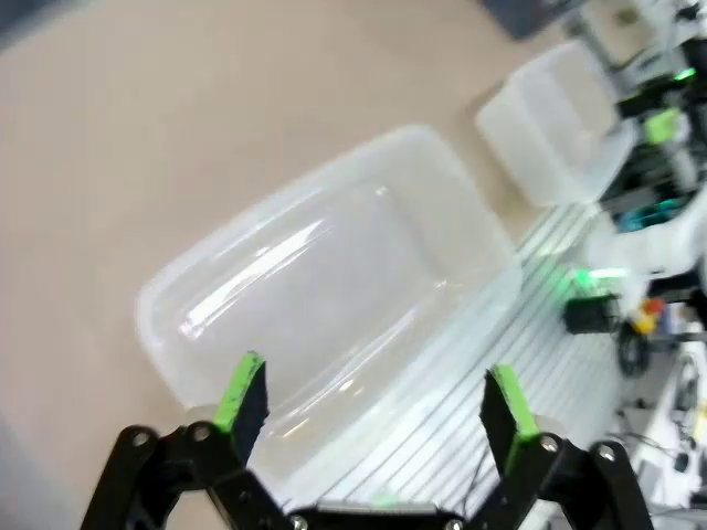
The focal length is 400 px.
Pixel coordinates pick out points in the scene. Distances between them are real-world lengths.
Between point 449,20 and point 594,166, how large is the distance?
13.81 inches

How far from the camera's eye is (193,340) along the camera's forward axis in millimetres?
360

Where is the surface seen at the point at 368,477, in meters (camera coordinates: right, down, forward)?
(0.022, 0.311, 0.548)

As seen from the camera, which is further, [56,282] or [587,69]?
[587,69]

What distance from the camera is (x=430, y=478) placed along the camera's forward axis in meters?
0.586

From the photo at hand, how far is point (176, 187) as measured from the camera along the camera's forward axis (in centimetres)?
37.3

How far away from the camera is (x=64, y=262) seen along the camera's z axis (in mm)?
318

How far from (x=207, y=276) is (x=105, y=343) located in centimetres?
12.2

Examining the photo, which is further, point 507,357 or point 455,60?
point 507,357

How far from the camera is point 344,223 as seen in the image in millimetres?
437

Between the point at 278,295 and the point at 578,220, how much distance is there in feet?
2.462

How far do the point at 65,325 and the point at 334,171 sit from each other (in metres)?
0.319

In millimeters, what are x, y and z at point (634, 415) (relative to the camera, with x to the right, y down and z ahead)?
(706, 364, 784)

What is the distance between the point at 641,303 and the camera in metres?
0.797

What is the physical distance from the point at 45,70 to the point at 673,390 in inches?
55.56

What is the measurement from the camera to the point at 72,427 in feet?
0.981

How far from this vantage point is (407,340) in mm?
446

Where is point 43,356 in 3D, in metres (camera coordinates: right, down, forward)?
(-0.298, 0.082, 0.298)

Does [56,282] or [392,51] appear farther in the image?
[392,51]

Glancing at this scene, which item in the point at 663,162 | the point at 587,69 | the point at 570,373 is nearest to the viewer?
the point at 587,69

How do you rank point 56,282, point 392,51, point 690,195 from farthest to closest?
point 690,195 > point 392,51 > point 56,282

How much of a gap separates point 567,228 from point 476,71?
43.3 cm

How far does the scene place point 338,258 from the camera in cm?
42.9
